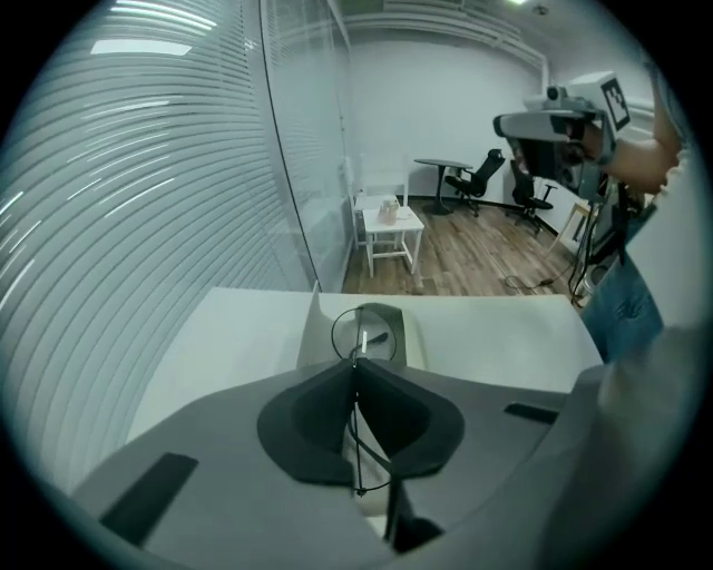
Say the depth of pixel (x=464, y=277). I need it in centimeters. 126.1 centimeters
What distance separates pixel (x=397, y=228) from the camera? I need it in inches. 40.9 inches
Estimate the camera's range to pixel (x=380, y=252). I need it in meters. 1.591 meters
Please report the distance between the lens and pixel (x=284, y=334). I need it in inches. 6.9 inches
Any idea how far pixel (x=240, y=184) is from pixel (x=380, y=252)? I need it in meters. 1.373 meters
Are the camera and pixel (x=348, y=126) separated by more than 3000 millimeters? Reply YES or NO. NO
